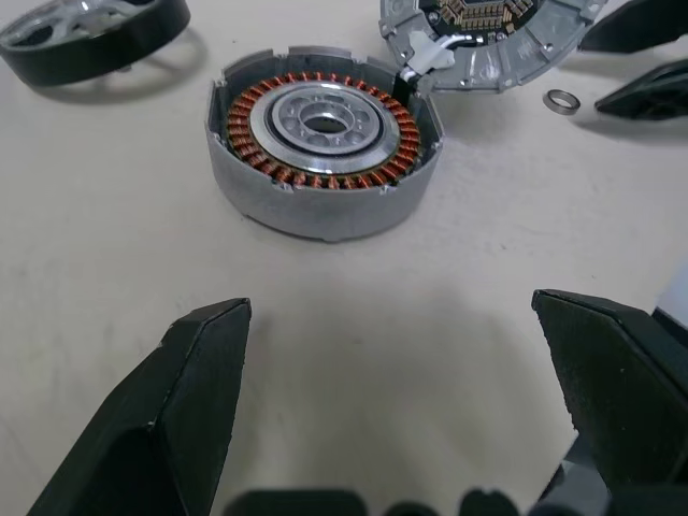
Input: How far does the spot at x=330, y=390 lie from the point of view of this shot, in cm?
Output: Roughly 12.6 cm
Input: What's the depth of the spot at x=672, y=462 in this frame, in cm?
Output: Roughly 6.2 cm
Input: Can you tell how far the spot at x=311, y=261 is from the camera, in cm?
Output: Roughly 15.5 cm
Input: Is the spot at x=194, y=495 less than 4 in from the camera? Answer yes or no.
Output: Yes
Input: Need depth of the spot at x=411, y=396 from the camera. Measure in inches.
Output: Roughly 5.1 in
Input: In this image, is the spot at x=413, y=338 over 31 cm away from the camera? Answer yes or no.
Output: No
